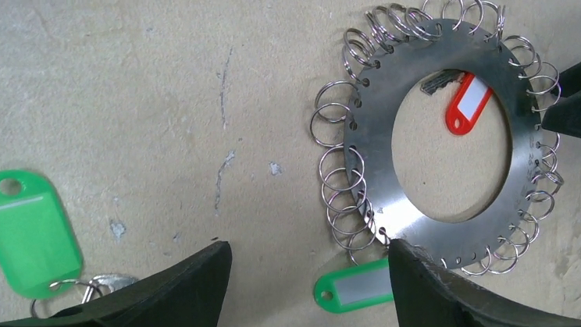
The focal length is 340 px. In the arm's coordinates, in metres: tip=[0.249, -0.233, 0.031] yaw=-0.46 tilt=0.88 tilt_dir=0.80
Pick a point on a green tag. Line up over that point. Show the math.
Green tag: at (33, 242)
Where the gripper would land: (298, 241)
Gap right in the image ≈ -0.102 m
Gap up in the image ≈ 0.005 m
Image right, in the arm's axes = (cos(yaw), sin(yaw)) = (cos(-0.46), sin(-0.46)) = (0.896, -0.444)
Image up, in the arm's axes = (-sin(yaw), cos(yaw)) = (0.444, 0.896)
Move = gap right × image right + gap up × image up = -0.102 × (0.896, -0.444) + 0.005 × (0.444, 0.896) = (-0.089, 0.050) m
Target = tip + move = (0.249, -0.233) + (-0.089, 0.050) = (0.160, -0.183) m
Distance to move = √((-0.089)² + 0.050²) = 0.102 m
Lined up already (within 0.02 m)? 0.102 ≥ 0.02, so no
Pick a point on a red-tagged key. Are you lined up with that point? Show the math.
Red-tagged key: at (464, 111)
Where the gripper would land: (298, 241)
Gap right in the image ≈ 0.097 m
Gap up in the image ≈ 0.070 m
Image right, in the arm's axes = (cos(yaw), sin(yaw)) = (cos(-0.46), sin(-0.46)) = (0.896, -0.444)
Image up, in the arm's axes = (-sin(yaw), cos(yaw)) = (0.444, 0.896)
Move = gap right × image right + gap up × image up = 0.097 × (0.896, -0.444) + 0.070 × (0.444, 0.896) = (0.118, 0.020) m
Target = tip + move = (0.249, -0.233) + (0.118, 0.020) = (0.367, -0.213) m
Distance to move = √(0.118² + 0.020²) = 0.120 m
Lined up (within 0.02 m)? 0.120 ≥ 0.02, so no
